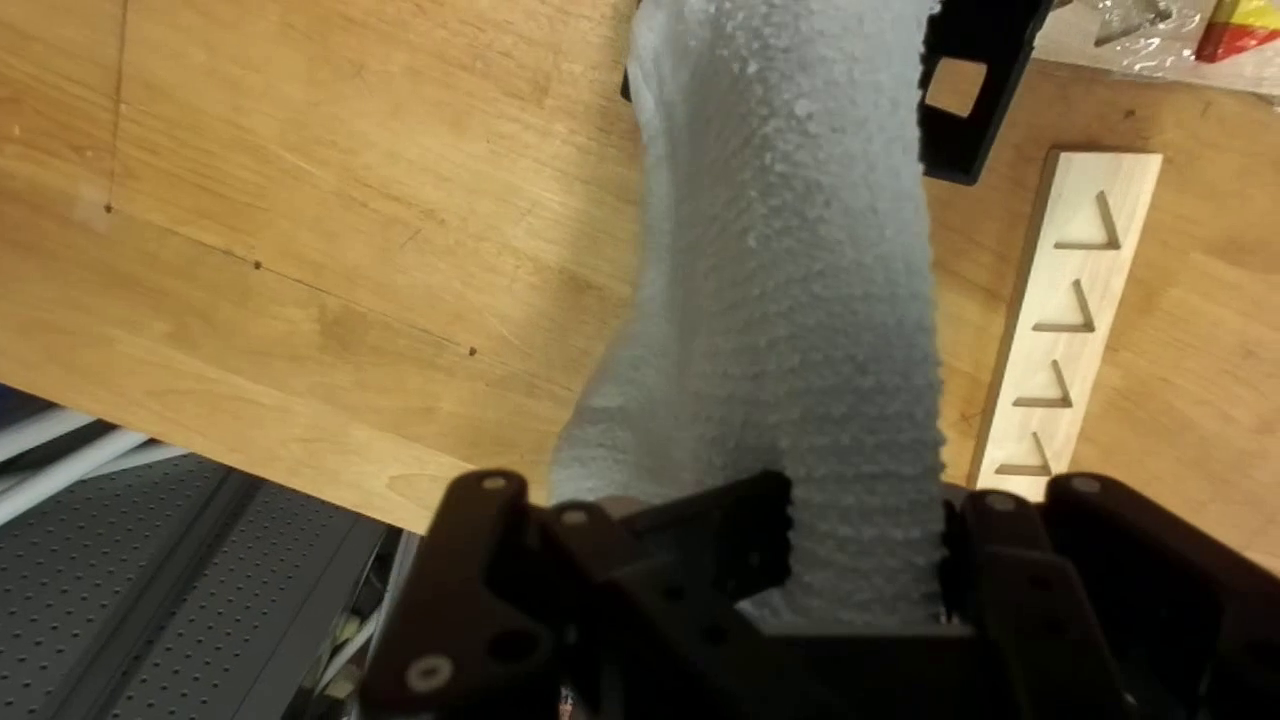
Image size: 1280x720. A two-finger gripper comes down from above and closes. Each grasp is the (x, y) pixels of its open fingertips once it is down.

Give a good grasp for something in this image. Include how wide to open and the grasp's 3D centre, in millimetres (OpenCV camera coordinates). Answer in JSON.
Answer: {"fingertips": [[987, 322], [1117, 325]], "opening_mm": 74, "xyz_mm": [238, -24, 428]}

